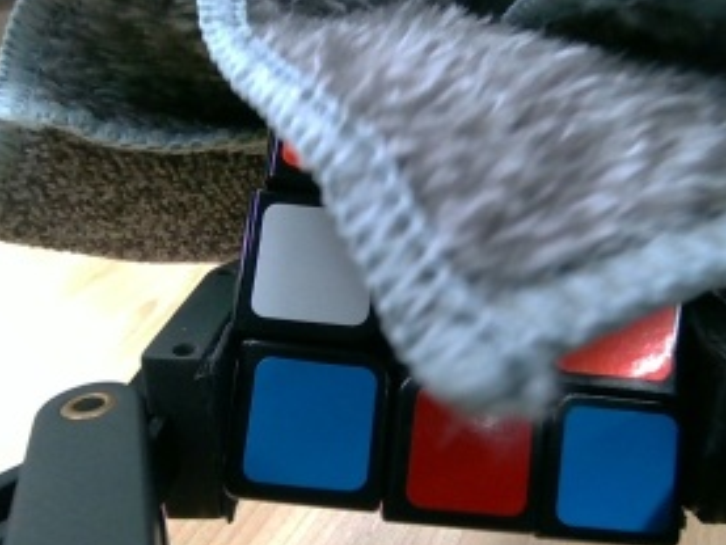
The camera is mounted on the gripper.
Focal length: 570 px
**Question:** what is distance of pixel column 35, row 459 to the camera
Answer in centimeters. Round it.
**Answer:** I'd say 6cm.

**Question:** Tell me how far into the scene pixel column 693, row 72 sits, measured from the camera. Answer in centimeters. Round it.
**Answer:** The camera is 8cm from pixel column 693, row 72.

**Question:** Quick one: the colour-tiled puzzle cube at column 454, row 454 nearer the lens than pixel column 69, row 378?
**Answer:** yes

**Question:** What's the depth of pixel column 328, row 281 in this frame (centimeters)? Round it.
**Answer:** It's roughly 8cm from the lens.

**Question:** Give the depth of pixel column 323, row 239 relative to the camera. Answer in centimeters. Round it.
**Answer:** 8cm.

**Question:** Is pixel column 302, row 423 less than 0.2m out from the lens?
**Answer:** yes

